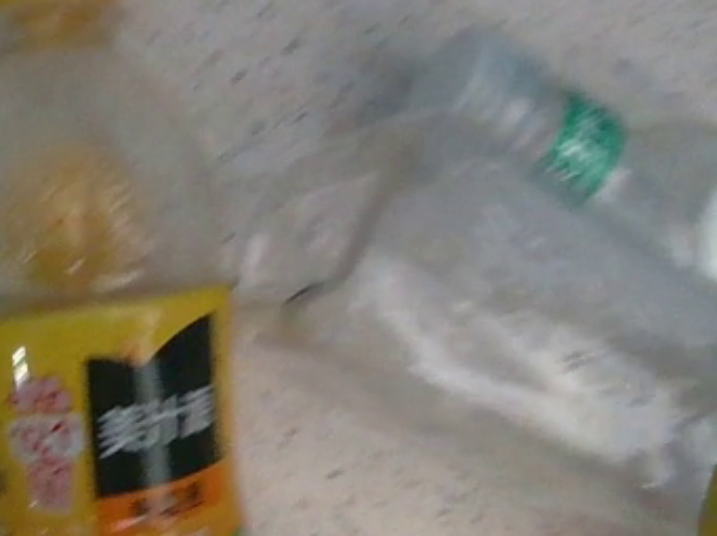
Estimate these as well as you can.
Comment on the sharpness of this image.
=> Blurry and low in detail
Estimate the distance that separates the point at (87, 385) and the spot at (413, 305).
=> About 7.6cm.
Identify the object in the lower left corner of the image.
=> It is a plastic bottle with a yellow, black and orange label.
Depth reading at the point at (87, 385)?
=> About 15.2cm.
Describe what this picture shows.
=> A blurry close-up shows clear plastic bottles, one with a yellow and black label and another with a green band, on a pale speckled surface.
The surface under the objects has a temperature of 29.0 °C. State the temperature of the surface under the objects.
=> The surface temperature is 29.0 °C.
